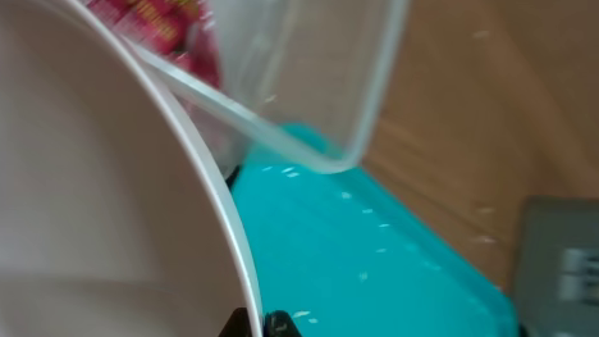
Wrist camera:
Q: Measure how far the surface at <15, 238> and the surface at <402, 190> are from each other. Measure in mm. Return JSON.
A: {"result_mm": 317}
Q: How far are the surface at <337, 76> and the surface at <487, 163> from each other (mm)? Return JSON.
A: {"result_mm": 238}
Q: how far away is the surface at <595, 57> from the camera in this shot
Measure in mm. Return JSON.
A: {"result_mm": 580}
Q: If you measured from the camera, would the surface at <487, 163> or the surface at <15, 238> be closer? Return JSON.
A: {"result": "surface at <15, 238>"}
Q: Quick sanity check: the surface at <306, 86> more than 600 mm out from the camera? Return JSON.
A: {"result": false}
